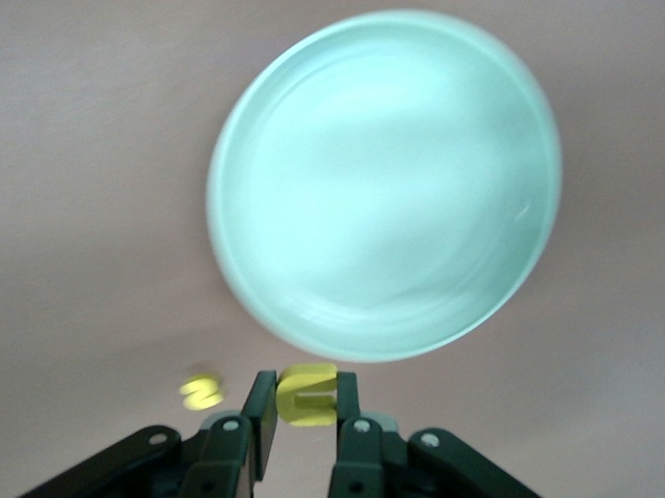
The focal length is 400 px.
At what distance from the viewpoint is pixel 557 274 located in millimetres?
284

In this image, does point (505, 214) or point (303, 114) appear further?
point (505, 214)

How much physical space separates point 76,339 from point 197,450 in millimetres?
203

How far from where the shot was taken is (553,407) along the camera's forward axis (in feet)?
1.071

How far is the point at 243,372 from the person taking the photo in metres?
0.287

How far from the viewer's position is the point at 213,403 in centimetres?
28.6

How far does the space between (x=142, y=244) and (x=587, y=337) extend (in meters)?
0.325

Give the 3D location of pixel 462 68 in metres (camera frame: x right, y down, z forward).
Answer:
(0.070, -0.100, 0.219)

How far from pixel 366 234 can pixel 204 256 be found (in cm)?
10.4

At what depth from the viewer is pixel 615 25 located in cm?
23.1

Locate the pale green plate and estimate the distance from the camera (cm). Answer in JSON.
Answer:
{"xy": [384, 187], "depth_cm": 24.5}

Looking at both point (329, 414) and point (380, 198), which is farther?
point (380, 198)

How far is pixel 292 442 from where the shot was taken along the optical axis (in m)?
0.314

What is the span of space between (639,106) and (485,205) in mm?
113

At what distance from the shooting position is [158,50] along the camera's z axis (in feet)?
0.699

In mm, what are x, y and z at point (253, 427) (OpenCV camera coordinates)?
(-25, 55, 123)

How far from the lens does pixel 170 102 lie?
0.222m

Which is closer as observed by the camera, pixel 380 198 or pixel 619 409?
pixel 380 198
